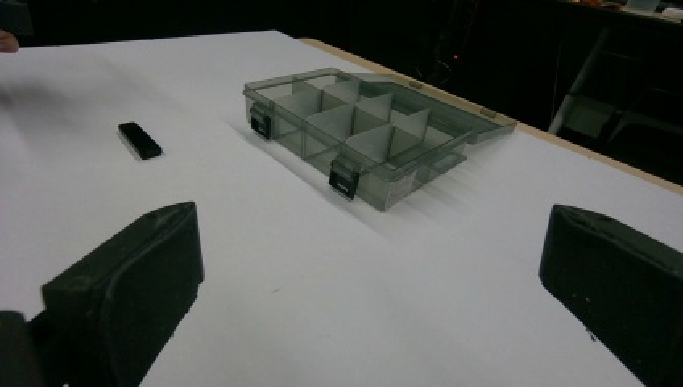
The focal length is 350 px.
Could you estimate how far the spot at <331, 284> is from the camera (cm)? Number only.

21.6

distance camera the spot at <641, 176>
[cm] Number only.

40.9

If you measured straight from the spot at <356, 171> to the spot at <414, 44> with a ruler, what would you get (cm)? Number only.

164.3

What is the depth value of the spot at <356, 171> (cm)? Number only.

27.0

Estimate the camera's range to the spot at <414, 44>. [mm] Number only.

1709

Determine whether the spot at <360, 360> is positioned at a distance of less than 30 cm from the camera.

Yep.

